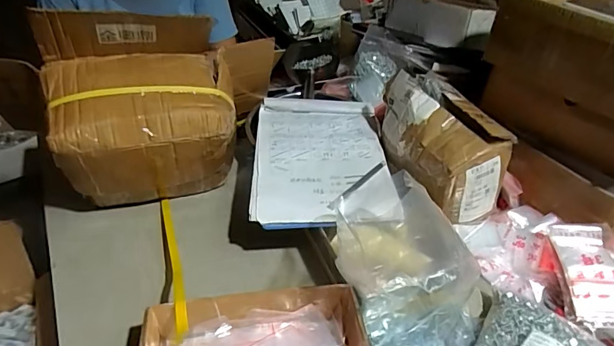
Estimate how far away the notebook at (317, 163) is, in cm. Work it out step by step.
Endpoints: (253, 164), (387, 164)
Physical size ≈ 22.5 cm
Apparent size = 387 - 253 = 134 px
Focal length ≈ 440 px
Distance from the camera = focal length · physical size / apparent size = 440 · 22.5 / 134 = 73.9 cm
